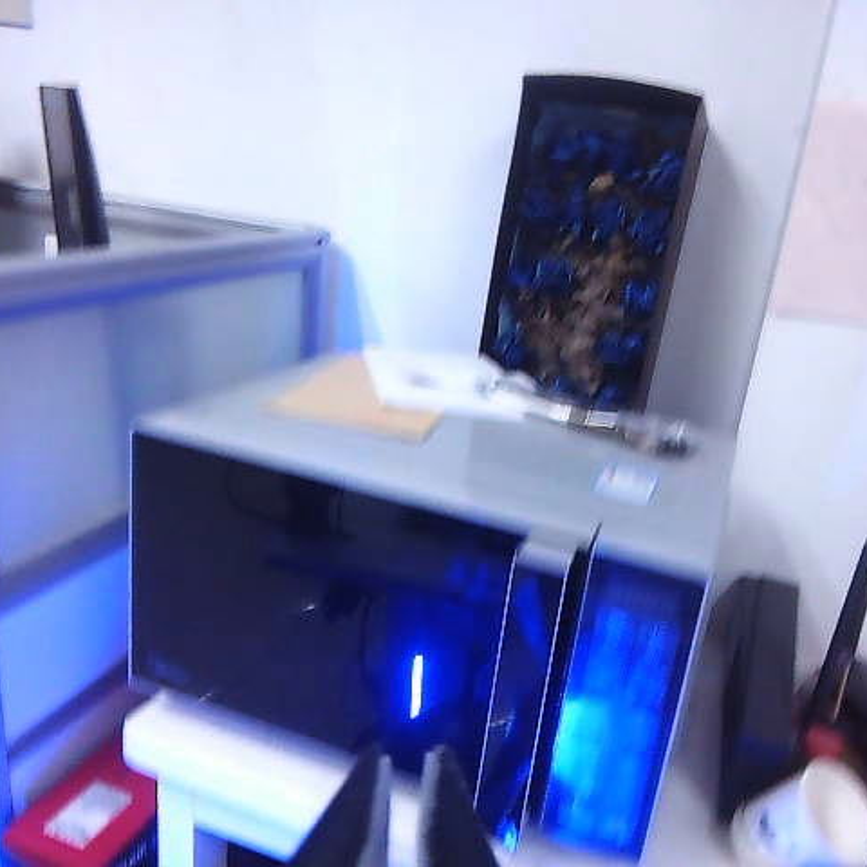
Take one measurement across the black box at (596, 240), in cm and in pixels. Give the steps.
True size ≈ 21.3 cm
Endpoints: (501, 225), (675, 254)
Size in the image = √((675 − 501)² + (254 − 225)²) = 176 px
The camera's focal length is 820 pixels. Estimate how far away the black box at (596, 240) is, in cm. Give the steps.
Distance from the camera = focal length × true size ÷ size in the image = 820 × 21.3 ÷ 176 = 99.2 cm
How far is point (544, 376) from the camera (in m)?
1.010
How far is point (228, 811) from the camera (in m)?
0.701
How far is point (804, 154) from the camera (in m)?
0.813
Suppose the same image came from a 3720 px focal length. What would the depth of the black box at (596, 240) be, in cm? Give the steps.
Distance from the camera = focal length × true size ÷ size in the image = 3720 × 21.3 ÷ 176 = 450.2 cm
